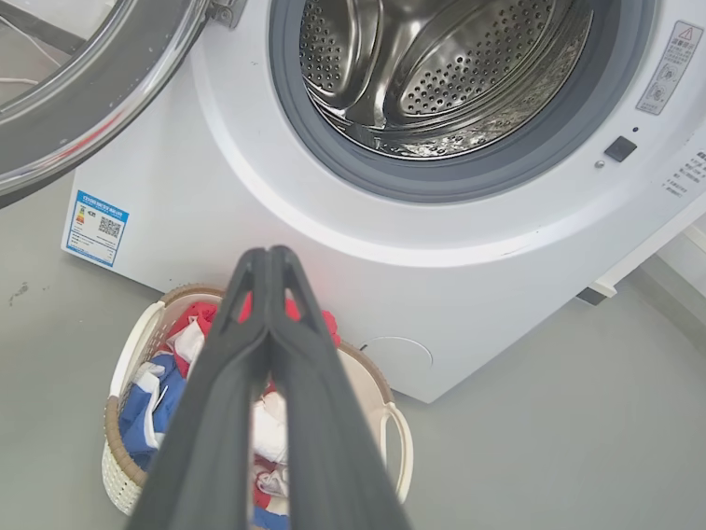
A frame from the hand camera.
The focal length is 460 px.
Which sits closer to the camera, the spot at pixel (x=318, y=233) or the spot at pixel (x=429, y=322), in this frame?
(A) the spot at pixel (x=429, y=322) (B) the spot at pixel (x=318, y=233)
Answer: B
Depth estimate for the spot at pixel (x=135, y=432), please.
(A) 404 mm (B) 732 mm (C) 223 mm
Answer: A
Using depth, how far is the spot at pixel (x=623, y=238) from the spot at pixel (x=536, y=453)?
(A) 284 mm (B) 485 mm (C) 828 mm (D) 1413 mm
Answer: B
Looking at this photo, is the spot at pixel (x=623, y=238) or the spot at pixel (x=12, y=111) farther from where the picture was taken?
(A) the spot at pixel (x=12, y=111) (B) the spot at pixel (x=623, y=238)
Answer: B
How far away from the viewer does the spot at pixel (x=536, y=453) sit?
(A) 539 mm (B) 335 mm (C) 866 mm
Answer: C
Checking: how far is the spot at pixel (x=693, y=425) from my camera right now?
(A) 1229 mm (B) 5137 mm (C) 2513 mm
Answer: A
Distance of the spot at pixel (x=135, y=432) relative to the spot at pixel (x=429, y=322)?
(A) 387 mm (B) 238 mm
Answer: A
